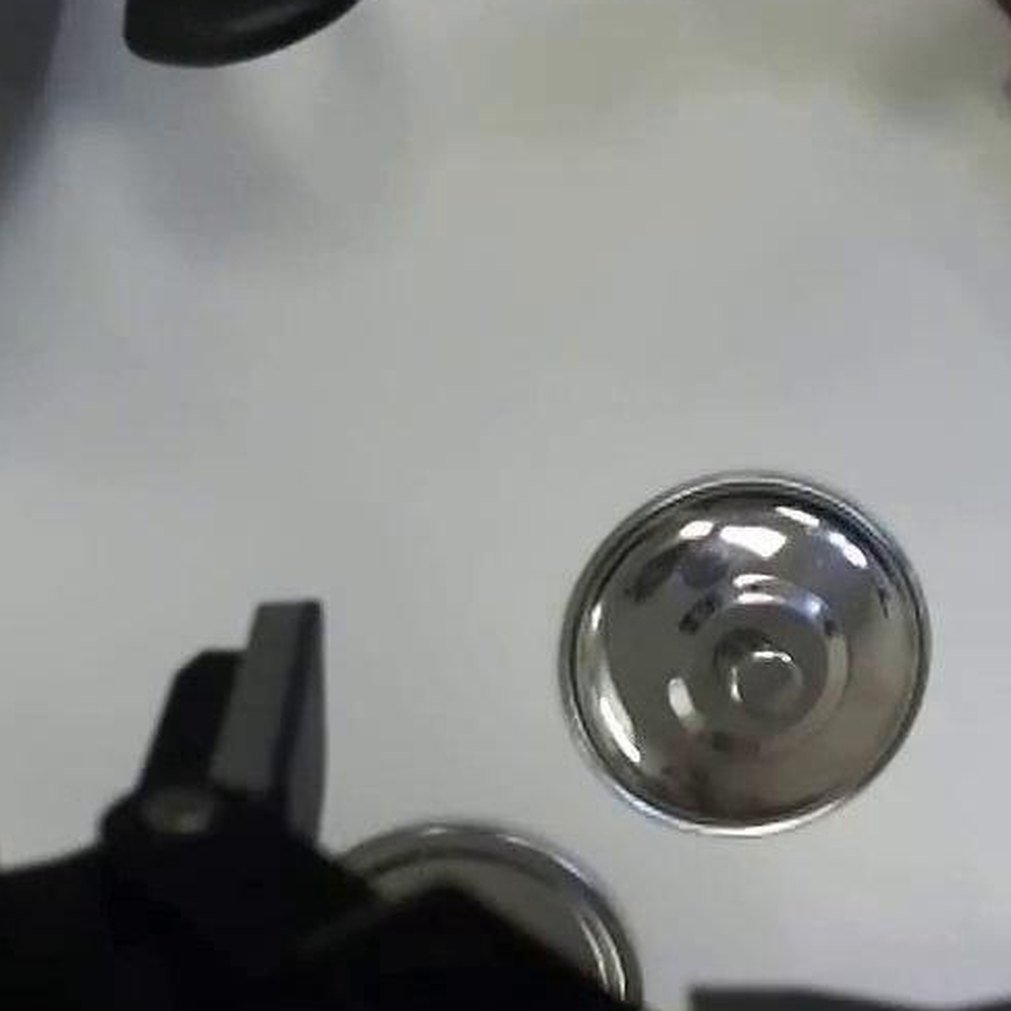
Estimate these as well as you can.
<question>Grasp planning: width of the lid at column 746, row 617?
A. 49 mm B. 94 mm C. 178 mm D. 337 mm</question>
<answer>B</answer>
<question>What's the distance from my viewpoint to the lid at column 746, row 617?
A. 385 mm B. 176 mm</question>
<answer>A</answer>
